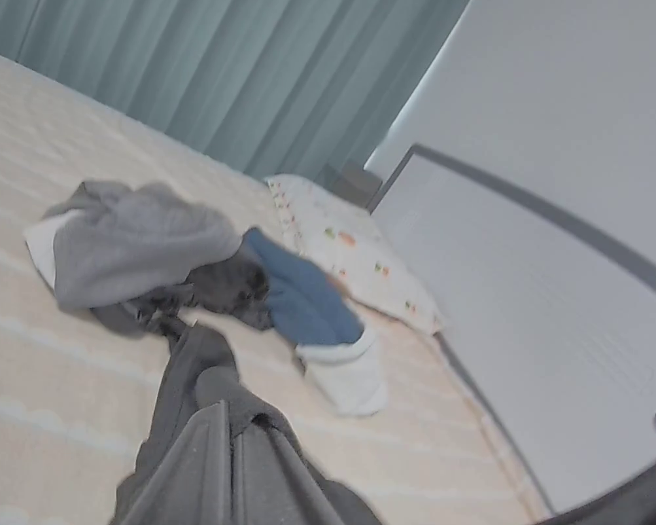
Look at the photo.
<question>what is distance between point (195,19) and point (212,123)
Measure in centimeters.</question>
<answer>That's roughly 45.4 cm.</answer>
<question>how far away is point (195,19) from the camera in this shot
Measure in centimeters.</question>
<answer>That's 111.4 cm.</answer>
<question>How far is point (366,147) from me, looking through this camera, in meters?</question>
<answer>Roughly 1.663 m.</answer>
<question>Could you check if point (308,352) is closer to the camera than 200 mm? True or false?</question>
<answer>false</answer>
